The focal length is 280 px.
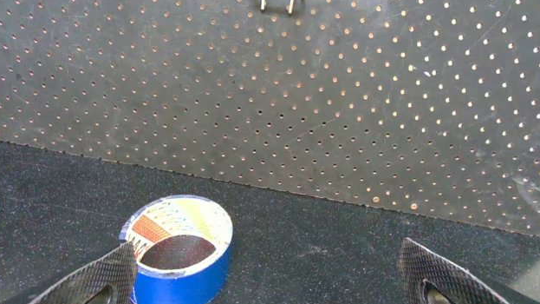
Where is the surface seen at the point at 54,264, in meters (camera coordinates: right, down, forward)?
(-0.189, 0.099, 0.244)

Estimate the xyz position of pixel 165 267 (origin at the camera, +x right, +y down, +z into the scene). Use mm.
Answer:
(-97, 107, 258)

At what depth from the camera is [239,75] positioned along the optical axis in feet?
1.05

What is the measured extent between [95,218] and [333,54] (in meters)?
0.30

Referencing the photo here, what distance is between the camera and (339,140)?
34.1cm

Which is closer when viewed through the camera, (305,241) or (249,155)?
(305,241)

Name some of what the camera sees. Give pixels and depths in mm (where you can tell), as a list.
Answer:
- tape roll (179,257): 269 mm
- thin metal wire hook (291,4)
- pegboard (340,110): 326 mm

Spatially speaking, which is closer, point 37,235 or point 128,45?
point 37,235

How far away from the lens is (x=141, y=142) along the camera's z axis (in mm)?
372

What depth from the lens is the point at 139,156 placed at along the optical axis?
38.3cm

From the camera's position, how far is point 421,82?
0.30 meters

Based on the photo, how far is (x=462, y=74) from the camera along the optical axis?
11.65 inches

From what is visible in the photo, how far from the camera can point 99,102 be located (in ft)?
1.16

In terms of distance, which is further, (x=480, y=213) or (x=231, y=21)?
(x=480, y=213)

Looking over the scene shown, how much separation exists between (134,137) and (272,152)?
0.18 metres

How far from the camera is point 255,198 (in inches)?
14.31

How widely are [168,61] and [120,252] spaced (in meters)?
0.28

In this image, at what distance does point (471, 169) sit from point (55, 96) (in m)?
0.52
